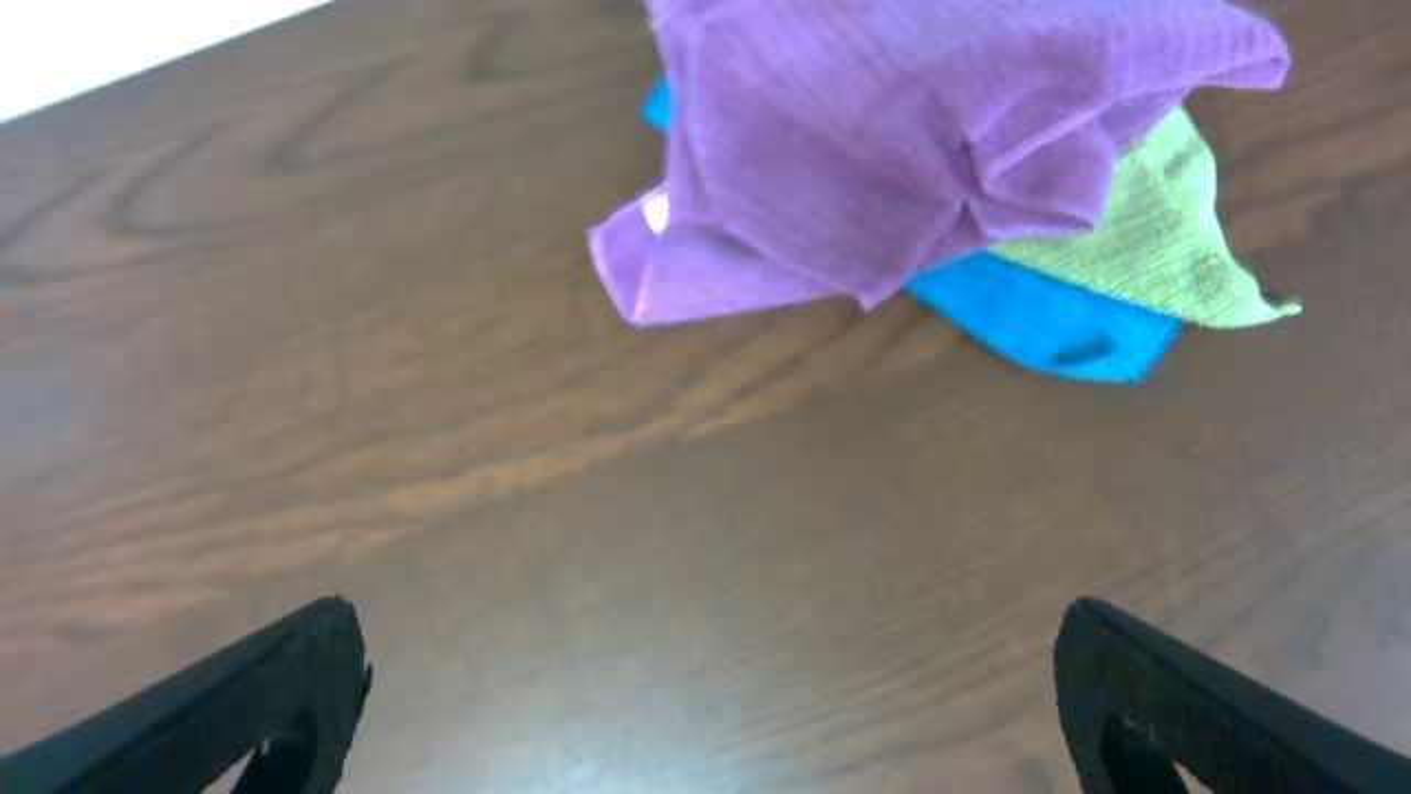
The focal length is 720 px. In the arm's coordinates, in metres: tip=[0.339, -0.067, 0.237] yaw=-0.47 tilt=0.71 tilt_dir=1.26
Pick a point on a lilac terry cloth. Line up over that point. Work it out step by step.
Lilac terry cloth: pixel (905, 131)
Where the gripper would land: (771, 614)
Gap right in the picture ≈ 0.067 m
Gap up in the picture ≈ 0.215 m
Picture right, in the arm's axes = (cos(yaw), sin(yaw)) = (cos(-0.47), sin(-0.47)) = (0.892, -0.453)
Picture up, in the arm's axes = (-sin(yaw), cos(yaw)) = (0.453, 0.892)
Move = gap right * picture right + gap up * picture up = 0.067 * (0.892, -0.453) + 0.215 * (0.453, 0.892) = (0.157, 0.161) m
Goal = tip + move = (0.339, -0.067) + (0.157, 0.161) = (0.496, 0.094) m
Length of the move = sqrt(0.157^2 + 0.161^2) = 0.225 m
Already lined up (within 0.02 m)? 0.225 >= 0.02, so no
